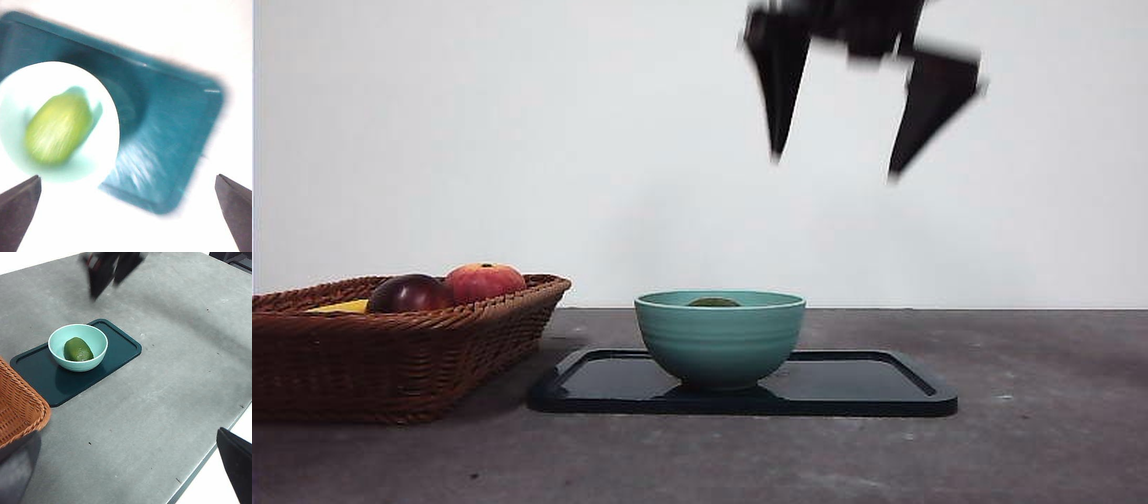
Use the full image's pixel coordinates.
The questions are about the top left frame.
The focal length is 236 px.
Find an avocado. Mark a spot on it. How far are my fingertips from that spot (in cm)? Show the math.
Where the fingertips would meet: pixel (129, 182), depth ~ 12.3 cm
Avocado: pixel (58, 127), depth ~ 21.2 cm
Ahead = object depth - fingertip depth = 21.2 - 12.3 = 8.9 cm
Right of the fingertips ~ -6.3 cm
Down from the fingertips ~ -2.7 cm
Distance = sqrt(ahead**2 + right**2 + down**2) = sqrt(8.9**2 + (-6.3)**2 + (-2.7)**2) = 11.2 cm
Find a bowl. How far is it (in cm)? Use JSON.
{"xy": [8, 109], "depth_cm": 22.5}
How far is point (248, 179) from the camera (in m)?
0.256
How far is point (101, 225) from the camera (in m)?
0.284
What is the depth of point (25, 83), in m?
0.225
